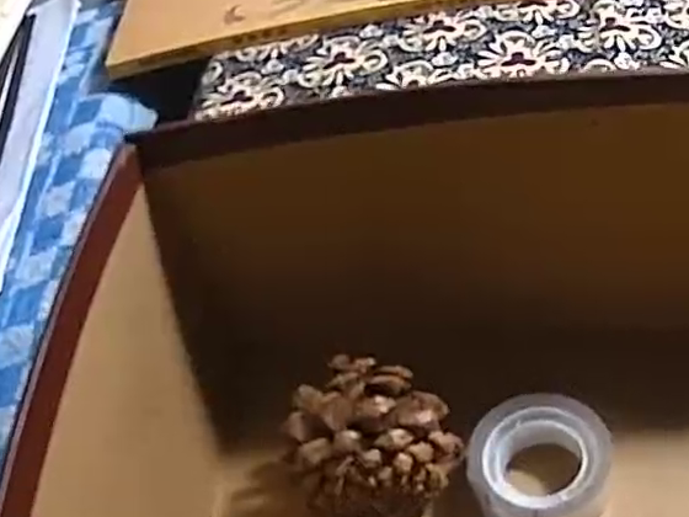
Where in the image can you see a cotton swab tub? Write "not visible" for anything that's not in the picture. not visible
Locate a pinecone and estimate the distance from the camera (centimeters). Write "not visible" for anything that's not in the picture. x=373, y=441, 24.1 cm
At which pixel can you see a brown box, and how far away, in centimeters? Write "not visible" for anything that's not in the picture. x=84, y=422, 20.7 cm
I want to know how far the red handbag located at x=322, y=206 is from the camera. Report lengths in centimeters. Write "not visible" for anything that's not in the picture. not visible
